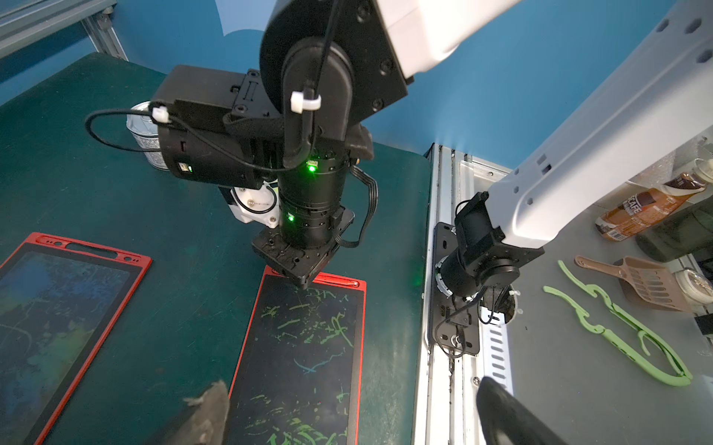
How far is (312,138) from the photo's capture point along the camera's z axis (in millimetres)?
144

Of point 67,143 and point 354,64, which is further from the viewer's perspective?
point 67,143

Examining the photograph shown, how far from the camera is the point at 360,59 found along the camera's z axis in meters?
0.124

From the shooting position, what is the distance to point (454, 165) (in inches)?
20.69

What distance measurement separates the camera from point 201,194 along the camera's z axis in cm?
37.8

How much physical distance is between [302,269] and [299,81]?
0.504ft

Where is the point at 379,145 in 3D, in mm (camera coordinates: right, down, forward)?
(58, -188, 516)

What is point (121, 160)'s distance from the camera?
1.251ft

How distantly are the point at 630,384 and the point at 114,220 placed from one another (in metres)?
0.759

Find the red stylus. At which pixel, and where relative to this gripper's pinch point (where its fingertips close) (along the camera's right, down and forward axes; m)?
(339,282), offset (-0.018, 0.002, 0.255)

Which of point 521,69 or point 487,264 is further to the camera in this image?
point 521,69

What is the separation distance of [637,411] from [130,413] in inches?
24.77

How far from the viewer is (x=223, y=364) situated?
27.9cm

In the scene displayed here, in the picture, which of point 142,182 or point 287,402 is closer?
point 287,402

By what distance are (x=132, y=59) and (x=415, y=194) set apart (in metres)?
0.636

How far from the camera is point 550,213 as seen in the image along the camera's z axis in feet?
0.725

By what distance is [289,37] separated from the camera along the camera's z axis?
12.1cm

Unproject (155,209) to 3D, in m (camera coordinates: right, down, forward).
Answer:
(-0.278, -0.044, 0.352)
